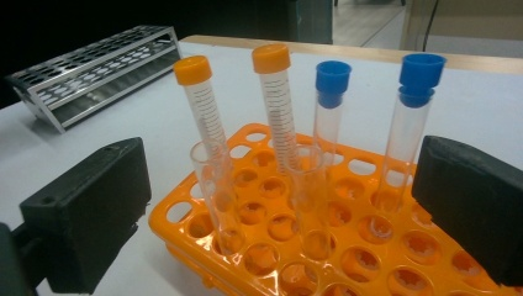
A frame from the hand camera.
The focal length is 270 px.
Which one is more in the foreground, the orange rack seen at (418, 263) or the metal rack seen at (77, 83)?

The orange rack

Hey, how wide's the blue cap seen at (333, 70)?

1.5 cm

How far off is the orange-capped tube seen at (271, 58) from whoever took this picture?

14.3 cm

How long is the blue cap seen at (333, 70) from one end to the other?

2.4 cm

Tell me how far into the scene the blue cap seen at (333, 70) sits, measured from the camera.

12.9 cm

